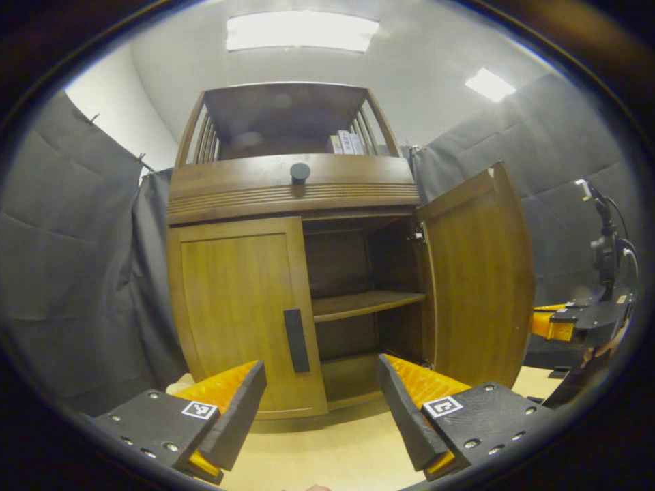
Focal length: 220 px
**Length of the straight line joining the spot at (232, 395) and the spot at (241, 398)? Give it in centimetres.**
0.5 centimetres.

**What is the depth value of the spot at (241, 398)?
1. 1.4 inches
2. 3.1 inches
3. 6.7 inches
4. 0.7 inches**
2

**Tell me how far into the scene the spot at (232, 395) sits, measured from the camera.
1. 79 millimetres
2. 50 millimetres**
1

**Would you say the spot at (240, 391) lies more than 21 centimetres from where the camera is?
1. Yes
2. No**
2

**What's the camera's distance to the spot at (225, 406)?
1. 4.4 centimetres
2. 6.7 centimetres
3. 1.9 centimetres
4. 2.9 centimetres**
2

